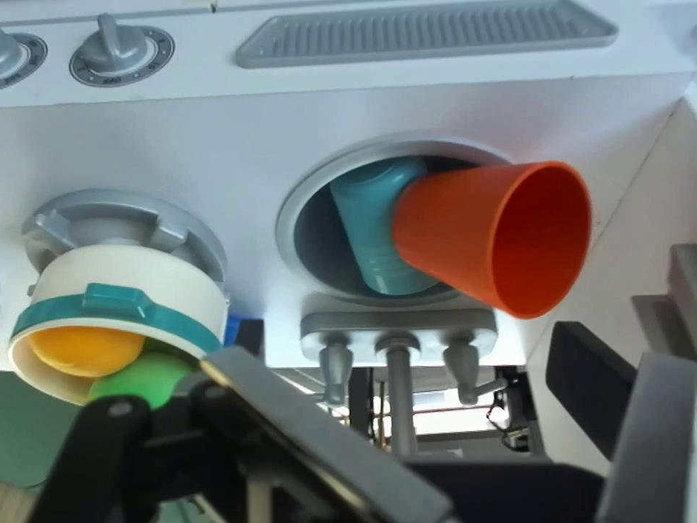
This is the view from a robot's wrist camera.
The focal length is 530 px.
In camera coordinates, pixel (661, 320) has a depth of 25.8 cm.
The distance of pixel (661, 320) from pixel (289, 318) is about 25.9 cm.
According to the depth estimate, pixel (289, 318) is 43.0 cm from the camera.
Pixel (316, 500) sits 8.1 cm from the camera.
